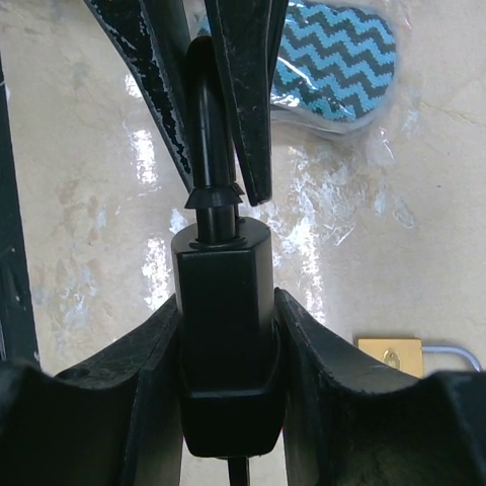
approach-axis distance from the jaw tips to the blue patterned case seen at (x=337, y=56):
19.7cm
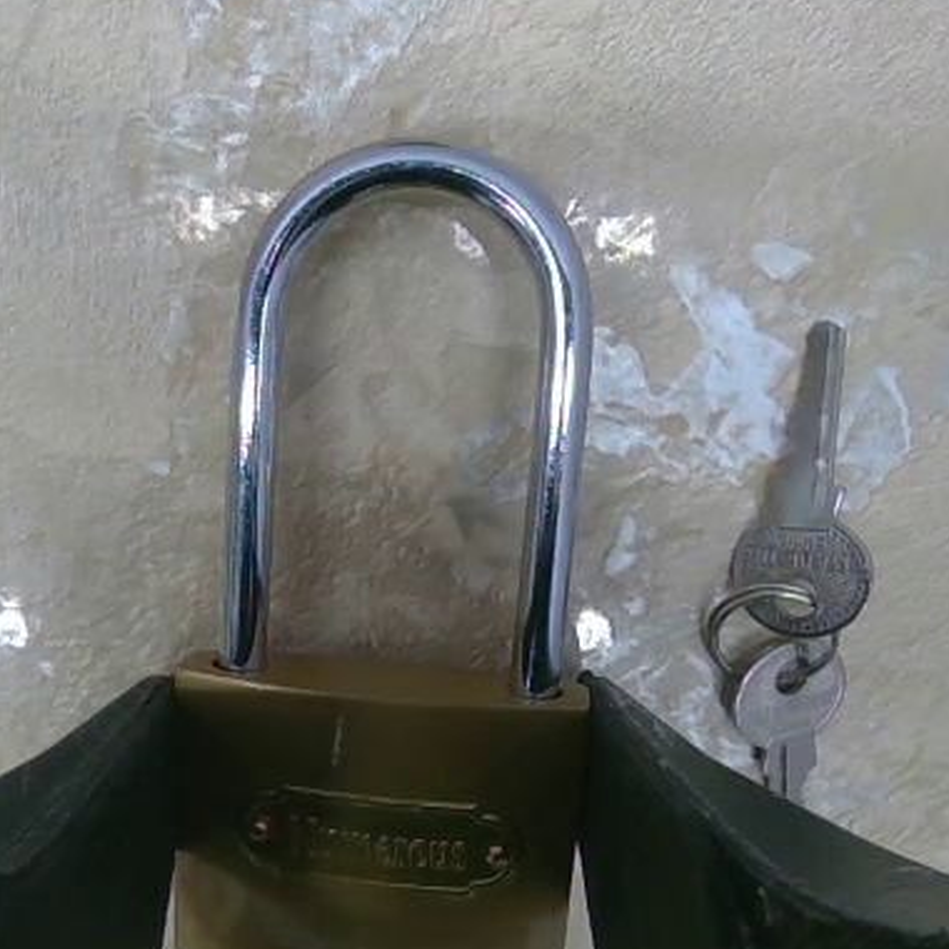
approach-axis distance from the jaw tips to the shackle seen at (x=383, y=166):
3.8cm
